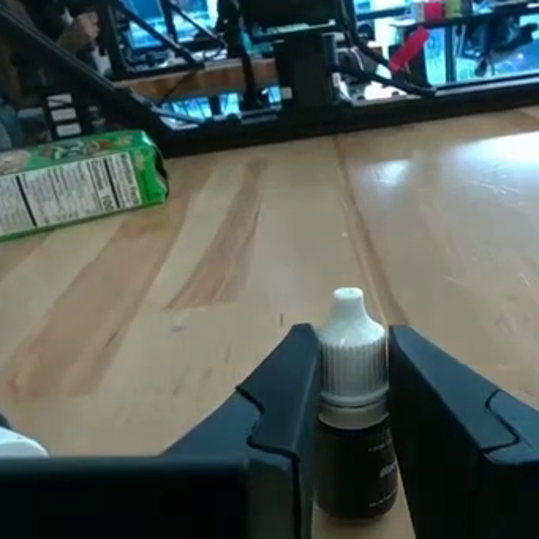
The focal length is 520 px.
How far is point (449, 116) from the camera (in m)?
0.461
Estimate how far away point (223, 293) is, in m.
0.214
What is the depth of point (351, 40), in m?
0.457
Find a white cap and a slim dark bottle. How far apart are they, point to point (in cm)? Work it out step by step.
White cap: at (353, 334), depth ≈ 9.4 cm
Slim dark bottle: at (356, 460), depth ≈ 9.9 cm
Difference across the image ≈ 2.5 cm
Depth difference = 9.9 − 9.4 = 0.5 cm
Straight-line distance = √(difference across the image² + depth difference²) = √(2.5² + 0.5²) = 2.5 cm
